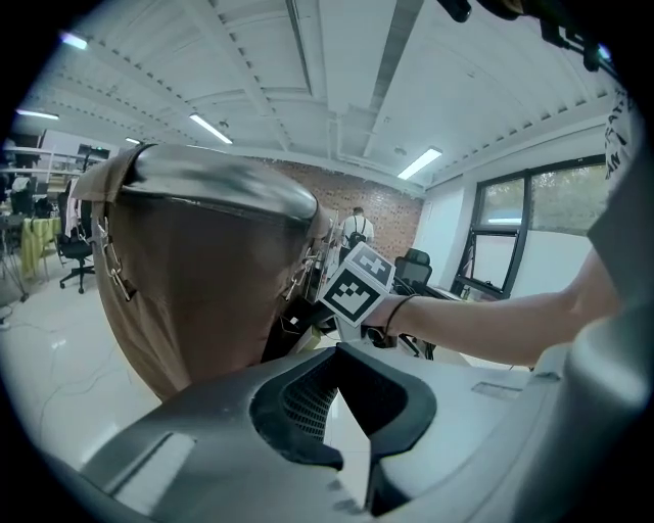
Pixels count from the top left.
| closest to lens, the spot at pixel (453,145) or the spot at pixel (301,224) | the spot at pixel (301,224) |
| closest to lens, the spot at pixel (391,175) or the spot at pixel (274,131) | the spot at pixel (274,131) |
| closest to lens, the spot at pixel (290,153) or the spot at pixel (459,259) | the spot at pixel (459,259) |
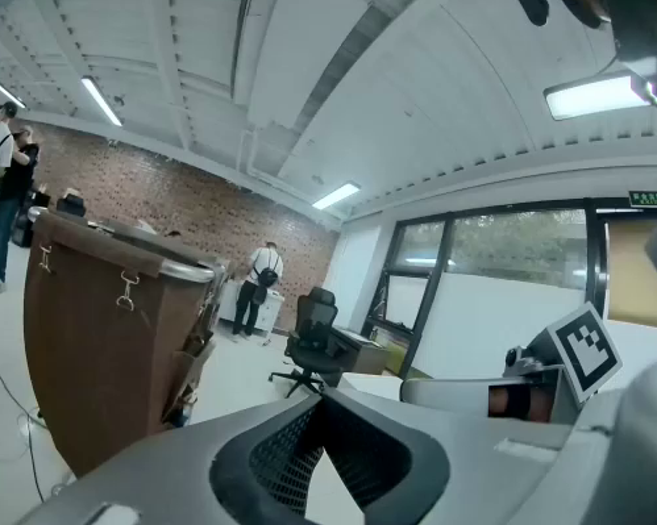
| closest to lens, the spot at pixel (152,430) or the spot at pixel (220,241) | the spot at pixel (152,430) |
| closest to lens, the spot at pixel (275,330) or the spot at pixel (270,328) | the spot at pixel (270,328) |
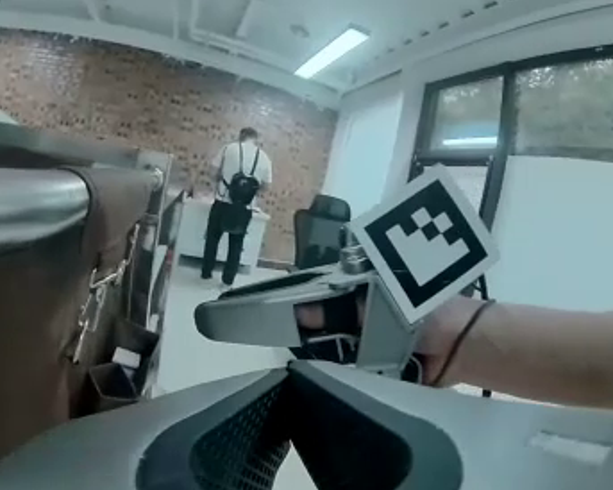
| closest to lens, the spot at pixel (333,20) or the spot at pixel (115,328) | the spot at pixel (115,328) |
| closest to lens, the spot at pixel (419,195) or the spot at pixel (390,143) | the spot at pixel (419,195) |
